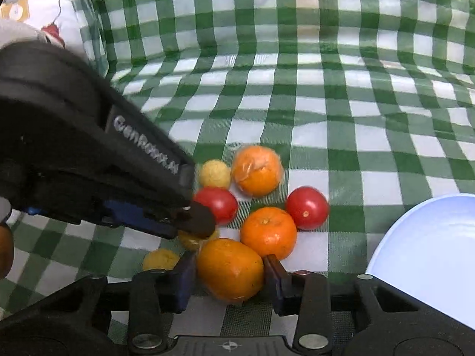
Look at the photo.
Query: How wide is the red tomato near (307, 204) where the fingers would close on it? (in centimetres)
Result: 2.7 cm
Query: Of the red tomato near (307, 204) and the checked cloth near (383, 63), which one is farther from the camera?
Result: the checked cloth
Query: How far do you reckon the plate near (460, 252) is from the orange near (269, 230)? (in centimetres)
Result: 14.5 cm
